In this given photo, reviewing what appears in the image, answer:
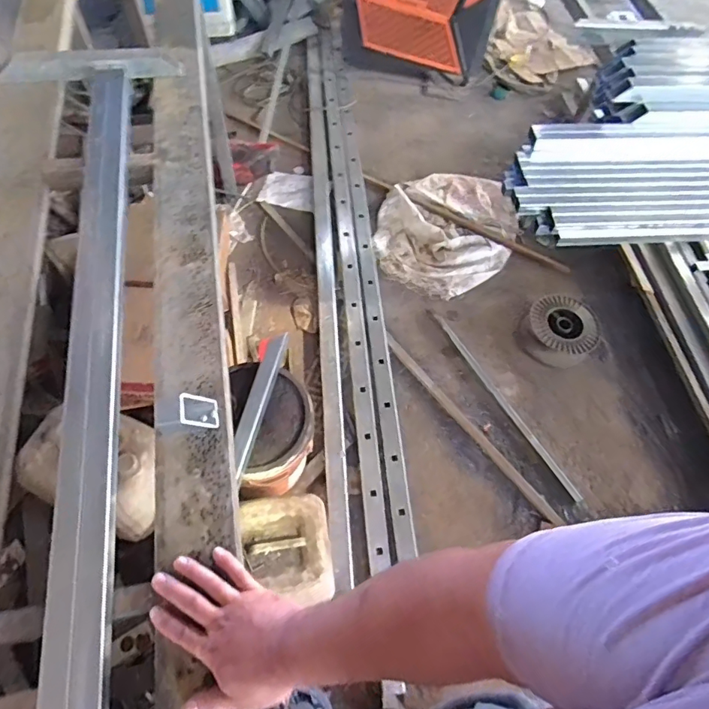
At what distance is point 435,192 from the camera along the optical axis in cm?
200.4

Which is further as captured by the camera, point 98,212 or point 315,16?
point 315,16

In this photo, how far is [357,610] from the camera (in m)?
0.44

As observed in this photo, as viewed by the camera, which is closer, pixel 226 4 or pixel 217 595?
pixel 217 595

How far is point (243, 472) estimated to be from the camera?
1070 millimetres

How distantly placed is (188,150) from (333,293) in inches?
32.45

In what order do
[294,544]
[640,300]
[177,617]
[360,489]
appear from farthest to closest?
[640,300] > [360,489] > [294,544] > [177,617]

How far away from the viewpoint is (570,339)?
5.418ft

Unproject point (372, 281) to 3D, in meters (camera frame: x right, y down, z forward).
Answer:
(0.062, -0.259, 1.720)

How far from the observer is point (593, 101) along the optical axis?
123.0 cm

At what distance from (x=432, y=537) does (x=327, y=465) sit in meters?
0.36

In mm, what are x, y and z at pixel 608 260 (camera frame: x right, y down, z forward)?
(955, -351, 1829)

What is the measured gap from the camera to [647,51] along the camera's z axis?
4.397ft

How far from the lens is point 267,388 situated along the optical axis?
1.15 metres

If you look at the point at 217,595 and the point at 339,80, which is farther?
the point at 339,80

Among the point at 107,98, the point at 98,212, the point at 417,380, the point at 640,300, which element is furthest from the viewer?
the point at 640,300

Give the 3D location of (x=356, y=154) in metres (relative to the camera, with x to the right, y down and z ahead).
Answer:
(0.008, -0.834, 2.028)

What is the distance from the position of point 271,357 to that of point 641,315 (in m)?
1.36

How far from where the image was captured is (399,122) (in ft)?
6.82

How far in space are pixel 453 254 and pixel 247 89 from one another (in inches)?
47.91

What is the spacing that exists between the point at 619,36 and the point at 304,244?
1.12 metres

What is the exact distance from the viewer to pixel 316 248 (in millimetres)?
1807

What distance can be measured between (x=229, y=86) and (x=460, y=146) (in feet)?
3.54
